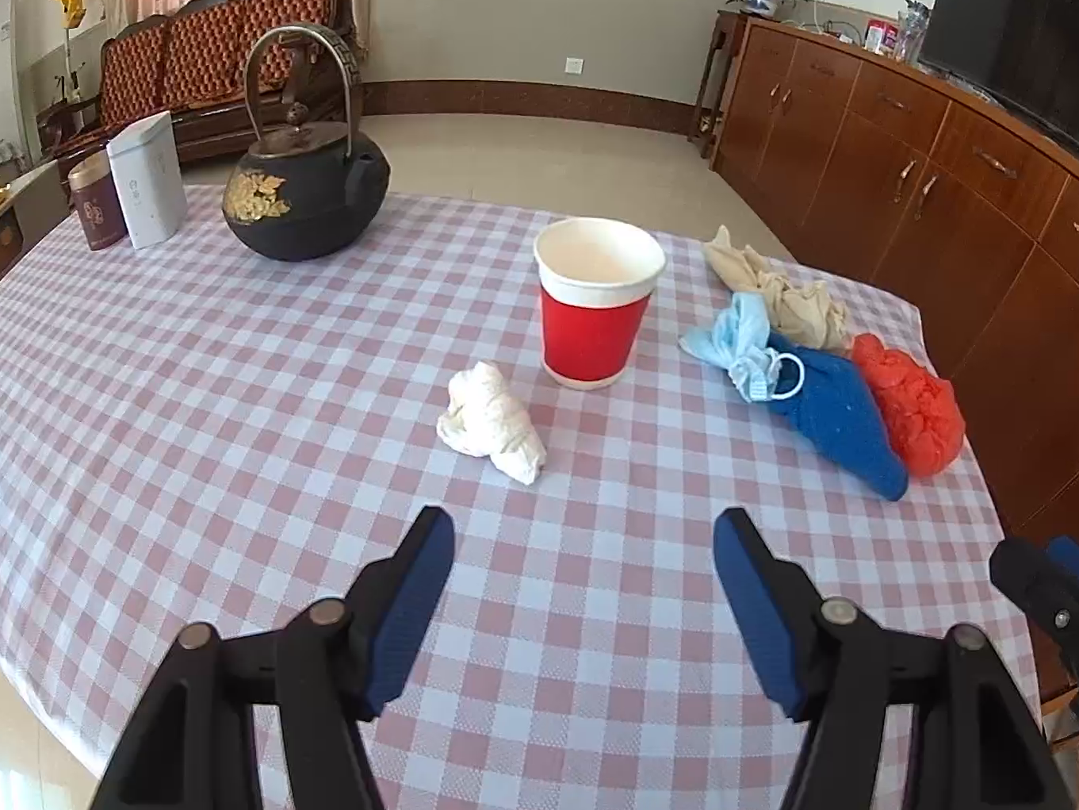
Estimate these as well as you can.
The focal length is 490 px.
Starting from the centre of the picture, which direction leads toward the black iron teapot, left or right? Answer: left
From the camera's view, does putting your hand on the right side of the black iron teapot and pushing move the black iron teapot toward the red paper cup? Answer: no
